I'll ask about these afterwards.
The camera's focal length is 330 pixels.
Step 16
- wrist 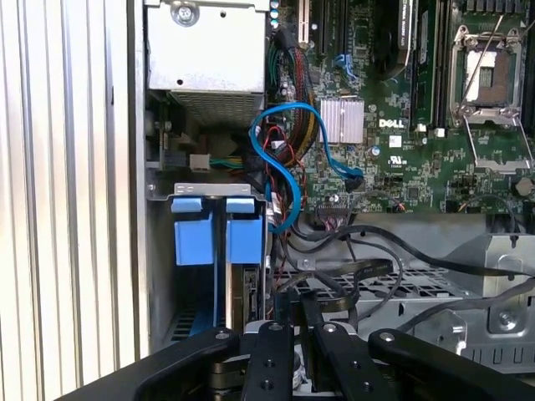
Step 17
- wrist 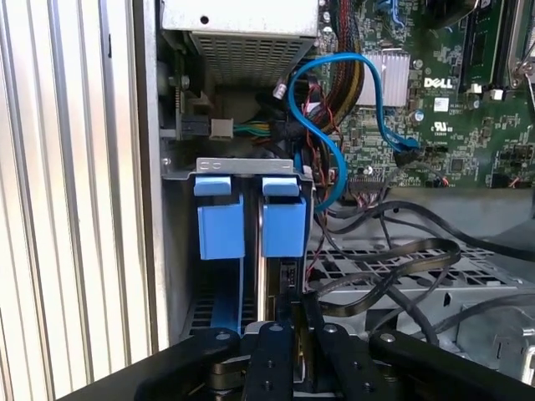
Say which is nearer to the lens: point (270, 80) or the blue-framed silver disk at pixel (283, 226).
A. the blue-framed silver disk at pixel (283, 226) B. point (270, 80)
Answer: A. the blue-framed silver disk at pixel (283, 226)
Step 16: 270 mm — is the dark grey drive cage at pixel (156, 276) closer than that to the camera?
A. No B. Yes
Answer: B. Yes
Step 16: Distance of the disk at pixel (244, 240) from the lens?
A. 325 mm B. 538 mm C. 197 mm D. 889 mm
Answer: C. 197 mm
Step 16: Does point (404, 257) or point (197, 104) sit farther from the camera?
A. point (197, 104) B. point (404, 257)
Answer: B. point (404, 257)
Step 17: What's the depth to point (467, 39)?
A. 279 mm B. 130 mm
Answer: A. 279 mm
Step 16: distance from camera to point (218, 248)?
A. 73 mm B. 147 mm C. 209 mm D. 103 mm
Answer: C. 209 mm
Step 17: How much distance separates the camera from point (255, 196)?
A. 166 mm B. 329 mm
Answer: A. 166 mm
